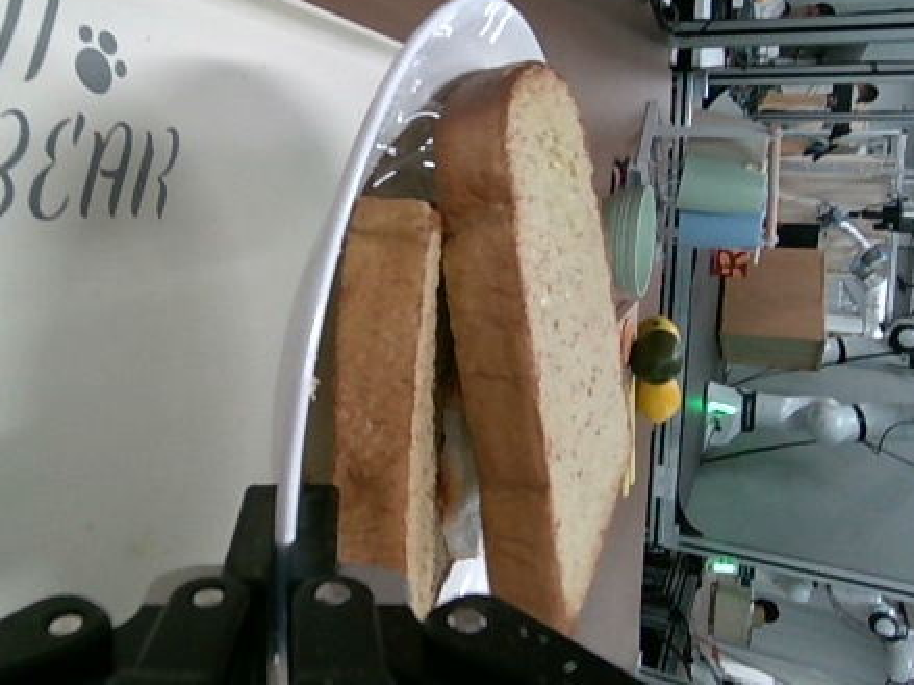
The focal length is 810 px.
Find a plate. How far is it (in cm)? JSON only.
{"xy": [7, 155], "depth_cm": 21.4}
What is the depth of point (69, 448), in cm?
23.8
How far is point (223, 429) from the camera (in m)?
0.303
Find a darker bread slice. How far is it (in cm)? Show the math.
Location: (525, 250)
Edge pixels: (496, 72), (578, 615)
Size in pixels = sqrt((578 - 496)**2 + (615 - 72)**2) = 549 px
True size ~ 13.7 cm
Distance = focal length * true size / size in pixels = 810 * 13.7 / 549 = 20.2 cm
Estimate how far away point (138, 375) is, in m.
0.261
